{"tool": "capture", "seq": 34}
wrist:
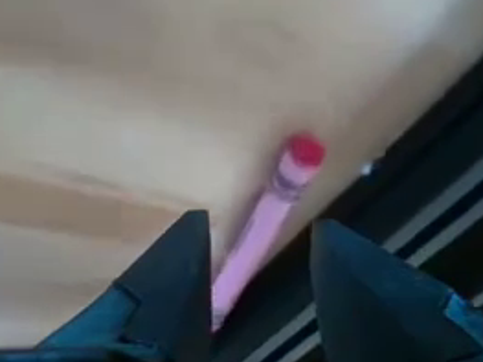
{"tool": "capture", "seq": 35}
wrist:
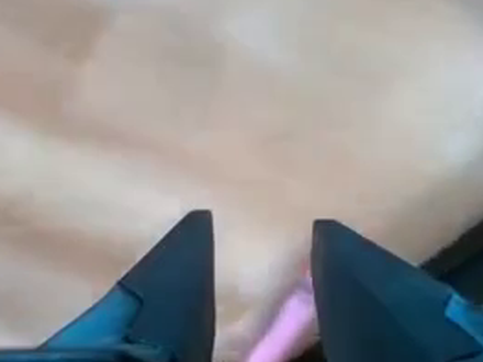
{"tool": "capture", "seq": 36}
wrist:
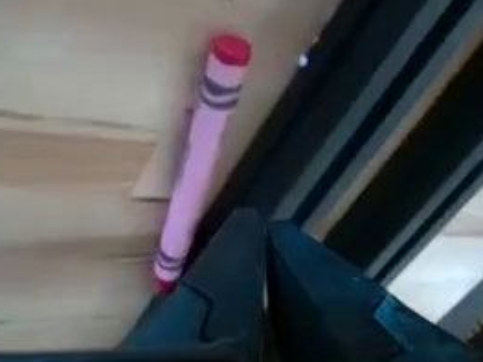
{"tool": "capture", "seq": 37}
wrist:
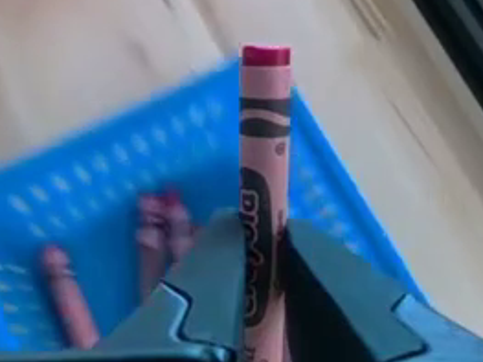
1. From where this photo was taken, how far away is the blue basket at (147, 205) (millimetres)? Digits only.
221
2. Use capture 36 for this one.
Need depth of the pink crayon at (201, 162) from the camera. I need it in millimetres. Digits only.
148
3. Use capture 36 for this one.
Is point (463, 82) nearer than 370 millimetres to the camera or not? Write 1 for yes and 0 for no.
1
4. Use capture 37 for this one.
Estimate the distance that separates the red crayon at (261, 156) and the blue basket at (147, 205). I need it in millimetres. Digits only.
129
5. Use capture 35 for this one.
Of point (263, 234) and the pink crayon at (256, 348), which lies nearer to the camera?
point (263, 234)
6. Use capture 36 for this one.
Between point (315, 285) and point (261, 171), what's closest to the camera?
point (315, 285)
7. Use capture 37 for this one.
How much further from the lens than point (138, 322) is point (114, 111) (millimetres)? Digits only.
172
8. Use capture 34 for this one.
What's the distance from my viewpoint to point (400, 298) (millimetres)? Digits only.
76
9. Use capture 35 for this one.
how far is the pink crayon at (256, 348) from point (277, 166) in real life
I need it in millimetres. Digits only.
75
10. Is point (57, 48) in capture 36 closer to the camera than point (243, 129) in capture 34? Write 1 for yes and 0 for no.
1
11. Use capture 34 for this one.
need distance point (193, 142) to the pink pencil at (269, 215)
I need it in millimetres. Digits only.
30
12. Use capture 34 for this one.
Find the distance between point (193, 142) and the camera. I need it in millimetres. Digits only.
137
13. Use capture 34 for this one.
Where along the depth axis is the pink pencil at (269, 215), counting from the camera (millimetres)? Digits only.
154
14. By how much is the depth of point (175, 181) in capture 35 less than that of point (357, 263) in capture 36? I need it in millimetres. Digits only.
59
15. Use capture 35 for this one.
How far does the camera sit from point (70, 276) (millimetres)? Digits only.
168
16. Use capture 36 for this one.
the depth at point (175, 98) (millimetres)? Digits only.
138
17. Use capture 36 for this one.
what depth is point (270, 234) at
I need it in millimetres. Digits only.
97
